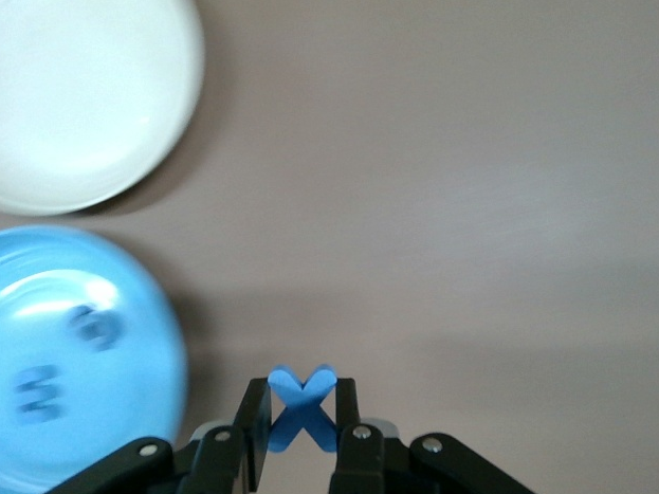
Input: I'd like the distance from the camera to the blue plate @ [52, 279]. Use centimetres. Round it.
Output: 29 centimetres
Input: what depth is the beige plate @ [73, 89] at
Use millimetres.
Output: 298 millimetres
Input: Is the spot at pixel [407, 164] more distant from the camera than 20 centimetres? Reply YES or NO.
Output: YES
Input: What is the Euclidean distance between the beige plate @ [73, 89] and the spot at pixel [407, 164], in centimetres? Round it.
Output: 25 centimetres
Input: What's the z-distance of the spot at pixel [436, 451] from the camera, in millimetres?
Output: 105 millimetres
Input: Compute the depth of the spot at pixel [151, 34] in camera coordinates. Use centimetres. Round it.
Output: 29 centimetres
